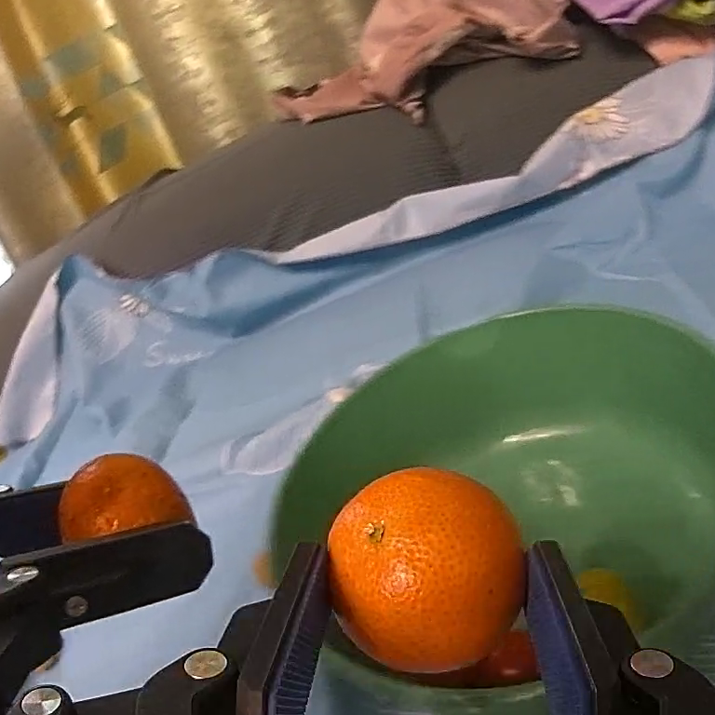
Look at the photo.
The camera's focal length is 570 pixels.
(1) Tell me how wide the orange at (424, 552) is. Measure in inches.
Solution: Approximately 1.5 in.
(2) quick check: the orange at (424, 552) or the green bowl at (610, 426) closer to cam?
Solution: The closer one is the orange.
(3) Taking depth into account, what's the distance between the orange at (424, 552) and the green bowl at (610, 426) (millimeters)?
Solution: Close to 208 mm.
